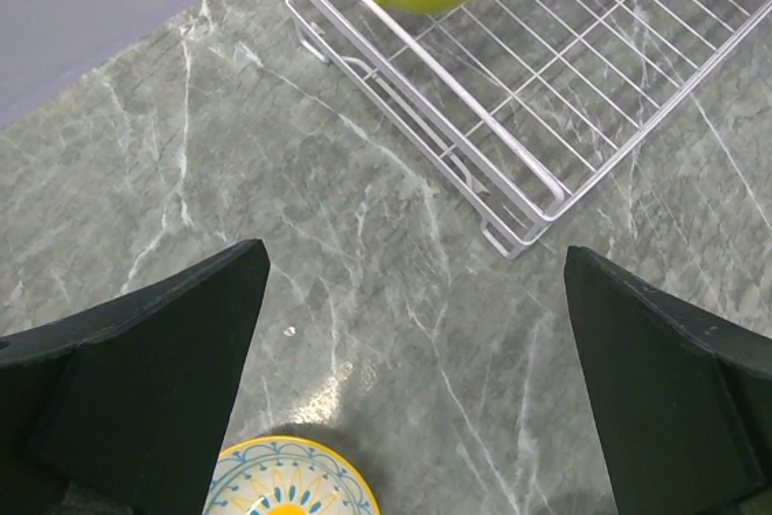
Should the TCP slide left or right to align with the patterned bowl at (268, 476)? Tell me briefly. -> Hmm, left.
